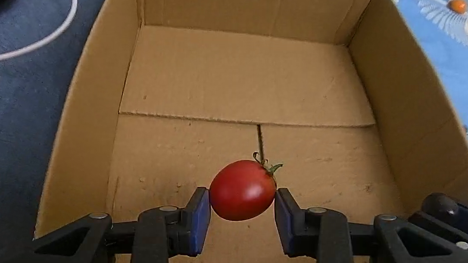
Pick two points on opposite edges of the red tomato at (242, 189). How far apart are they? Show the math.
True size ≈ 3.1 cm
Edge pixels: (228, 220), (257, 160)
Apparent size = sqrt((257 - 228)^2 + (220 - 160)^2) = 67 px
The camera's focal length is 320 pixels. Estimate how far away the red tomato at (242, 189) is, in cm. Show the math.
Distance from the camera = focal length * true size / apparent size = 320 * 3.1 / 67 = 14.8 cm
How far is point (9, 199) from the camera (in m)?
0.162
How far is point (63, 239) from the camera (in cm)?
7.8
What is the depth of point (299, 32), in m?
0.374
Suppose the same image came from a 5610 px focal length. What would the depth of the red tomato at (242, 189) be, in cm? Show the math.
Distance from the camera = focal length * true size / apparent size = 5610 * 3.1 / 67 = 259.6 cm
